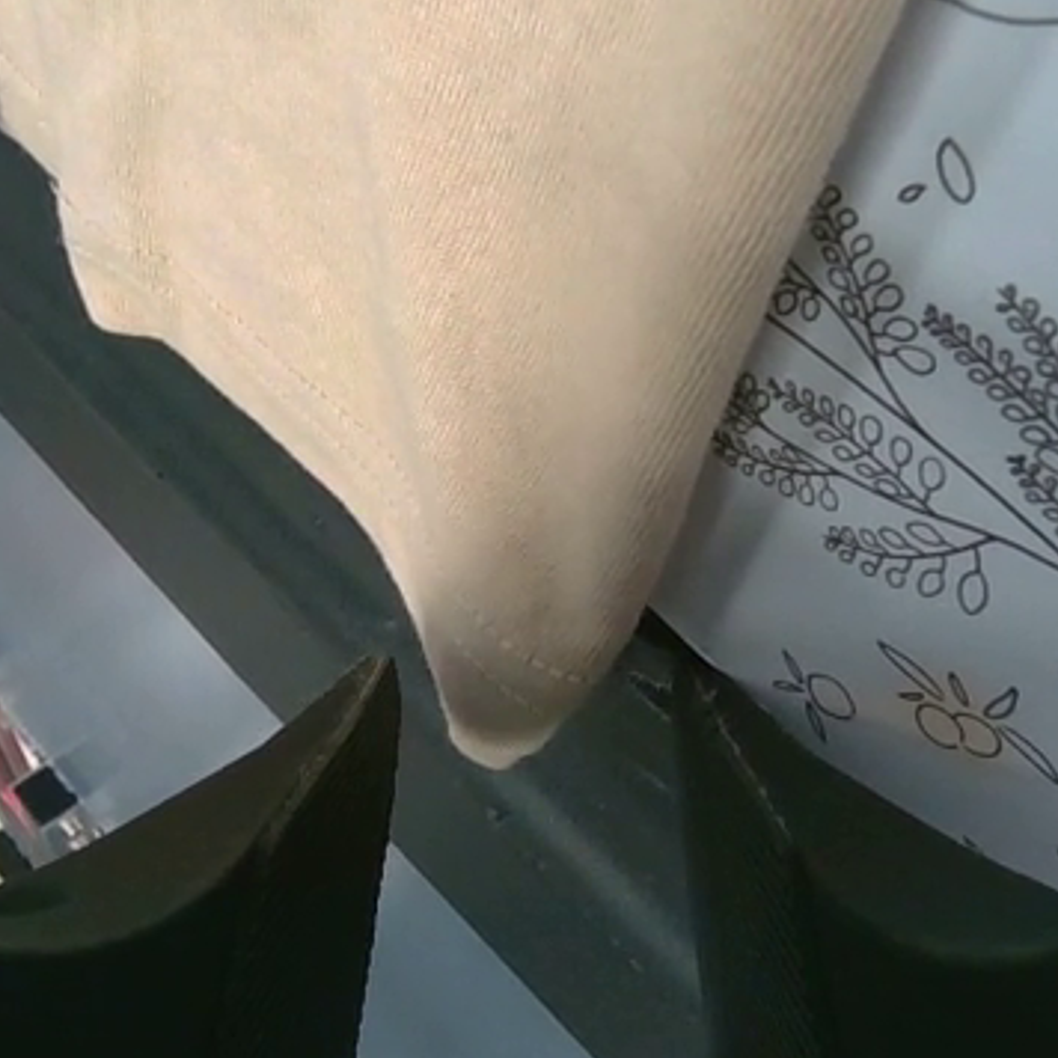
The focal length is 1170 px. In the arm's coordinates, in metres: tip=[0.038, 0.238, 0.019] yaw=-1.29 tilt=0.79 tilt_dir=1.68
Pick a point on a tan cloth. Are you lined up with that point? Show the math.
Tan cloth: pixel (435, 114)
Where the gripper would land if lowered straight down: (534, 677)
Error right in the image ≈ -0.011 m
Error up in the image ≈ 0.072 m
Image right, in the arm's axes = (cos(yaw), sin(yaw)) = (cos(-1.29), sin(-1.29)) = (0.277, -0.961)
Image up, in the arm's axes = (-sin(yaw), cos(yaw)) = (0.961, 0.277)
Move = error right × image right + error up × image up = -0.011 × (0.277, -0.961) + 0.072 × (0.961, 0.277) = (0.066, 0.031) m
New position = tip + move = (0.038, 0.238) + (0.066, 0.031) = (0.104, 0.269) m
Length of the move = √(0.066² + 0.031²) = 0.073 m
Lined up (within 0.02 m)? 0.073 ≥ 0.02, so no
